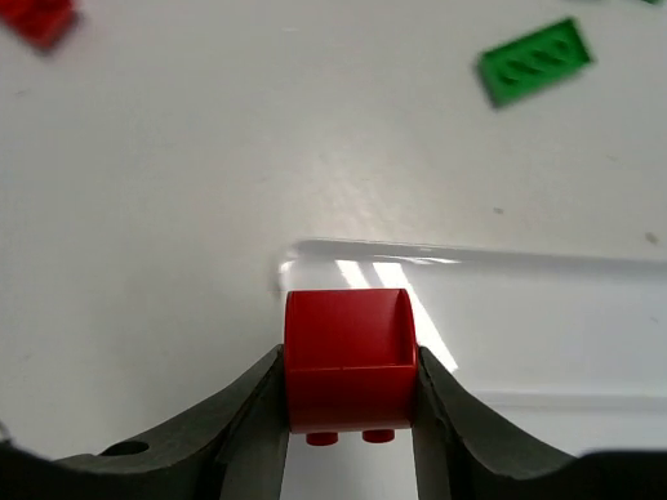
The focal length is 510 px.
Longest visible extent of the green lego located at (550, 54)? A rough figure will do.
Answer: 7cm
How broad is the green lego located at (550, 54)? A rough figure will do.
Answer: 3cm
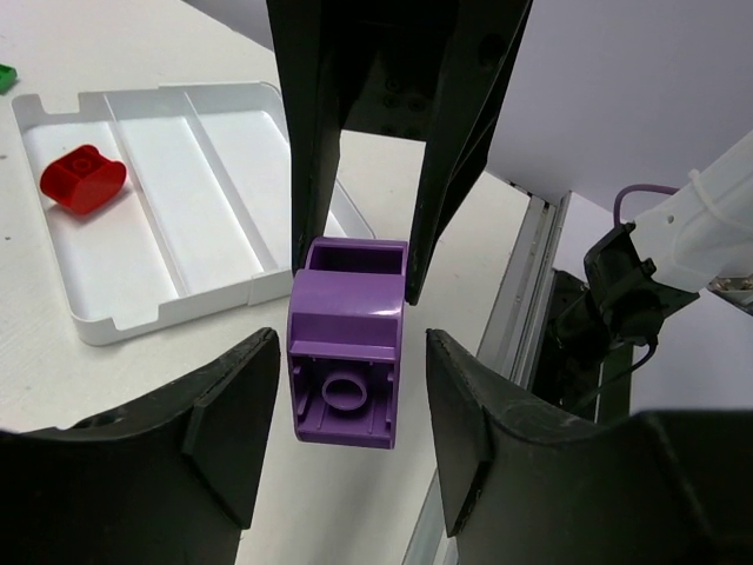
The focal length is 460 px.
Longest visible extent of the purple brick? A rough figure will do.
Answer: 6cm
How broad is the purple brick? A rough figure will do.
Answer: 3cm
